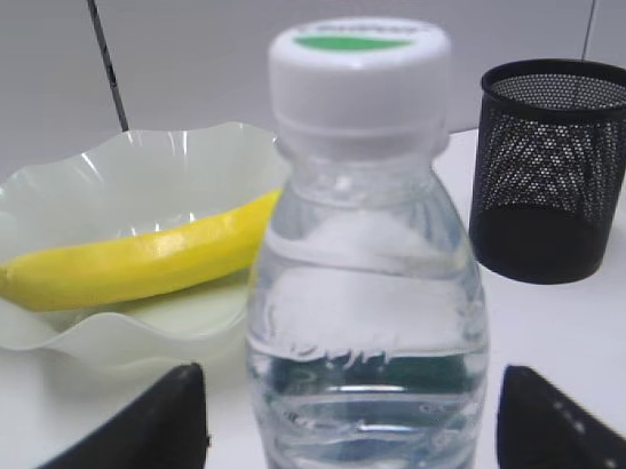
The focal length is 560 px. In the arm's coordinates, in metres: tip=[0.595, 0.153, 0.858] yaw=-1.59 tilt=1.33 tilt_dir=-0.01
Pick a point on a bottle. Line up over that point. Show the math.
Bottle: pixel (375, 399)
Going straight down, the gripper lands at: (347, 444)
Offset right in the picture ≈ 0.006 m
Offset up in the picture ≈ 0.006 m
Picture right, in the arm's axes = (cos(yaw), sin(yaw)) = (cos(-1.59), sin(-1.59)) = (-0.019, -1.000)
Picture up, in the arm's axes = (-sin(yaw), cos(yaw)) = (1.000, -0.019)
Move = offset right * picture right + offset up * picture up = 0.006 * (-0.019, -1.000) + 0.006 * (1.000, -0.019) = (0.006, -0.006) m
Goal = tip + move = (0.595, 0.153) + (0.006, -0.006) = (0.601, 0.147) m
Length of the move = sqrt(0.006^2 + (-0.006)^2) = 0.008 m
Lined up already (within 0.02 m)? 0.008 < 0.02, so yes
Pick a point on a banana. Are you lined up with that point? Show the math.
Banana: pixel (151, 263)
Going straight down, the gripper lands at: (347, 444)
Offset right in the picture ≈ -0.103 m
Offset up in the picture ≈ 0.158 m
Picture right, in the arm's axes = (cos(yaw), sin(yaw)) = (cos(-1.59), sin(-1.59)) = (-0.019, -1.000)
Picture up, in the arm's axes = (-sin(yaw), cos(yaw)) = (1.000, -0.019)
Move = offset right * picture right + offset up * picture up = -0.103 * (-0.019, -1.000) + 0.158 * (1.000, -0.019) = (0.160, 0.100) m
Goal = tip + move = (0.595, 0.153) + (0.160, 0.100) = (0.755, 0.253) m
Length of the move = sqrt(0.160^2 + 0.100^2) = 0.189 m
Lined up (within 0.02 m)? 0.189 >= 0.02, so no
